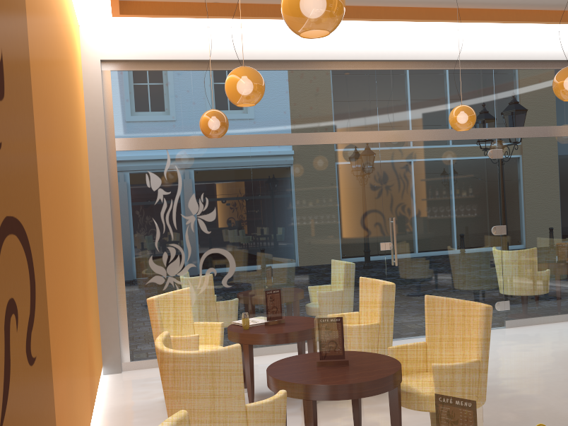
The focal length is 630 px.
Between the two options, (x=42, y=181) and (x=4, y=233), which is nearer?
(x=4, y=233)

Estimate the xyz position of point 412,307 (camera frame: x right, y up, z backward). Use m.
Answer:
(1.64, -1.20, -7.92)

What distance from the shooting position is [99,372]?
6.43 metres

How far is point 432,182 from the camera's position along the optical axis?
801cm

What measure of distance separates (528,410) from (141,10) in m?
5.34

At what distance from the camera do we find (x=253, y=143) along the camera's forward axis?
7458 mm

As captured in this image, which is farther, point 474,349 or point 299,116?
point 299,116

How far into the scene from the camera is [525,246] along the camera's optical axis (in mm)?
8314

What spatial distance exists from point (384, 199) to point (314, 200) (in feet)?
2.99

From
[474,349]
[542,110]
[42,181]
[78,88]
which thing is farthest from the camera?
[542,110]

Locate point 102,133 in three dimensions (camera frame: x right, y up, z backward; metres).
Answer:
(-2.01, 0.87, -6.98)

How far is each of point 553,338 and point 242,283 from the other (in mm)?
3794

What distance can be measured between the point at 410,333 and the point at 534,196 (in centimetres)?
250

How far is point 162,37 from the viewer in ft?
23.5

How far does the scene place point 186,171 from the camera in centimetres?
728

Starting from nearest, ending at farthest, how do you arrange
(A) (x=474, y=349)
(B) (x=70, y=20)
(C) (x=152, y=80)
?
1. (A) (x=474, y=349)
2. (B) (x=70, y=20)
3. (C) (x=152, y=80)

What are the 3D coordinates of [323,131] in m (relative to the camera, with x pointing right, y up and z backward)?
(0.49, 1.00, -7.68)

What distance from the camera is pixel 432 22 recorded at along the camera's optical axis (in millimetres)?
7655

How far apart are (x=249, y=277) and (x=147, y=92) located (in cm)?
245

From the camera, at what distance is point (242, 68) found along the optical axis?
4573 millimetres

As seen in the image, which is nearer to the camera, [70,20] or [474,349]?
[474,349]

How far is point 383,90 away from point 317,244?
2.09m

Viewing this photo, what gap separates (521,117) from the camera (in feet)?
27.3
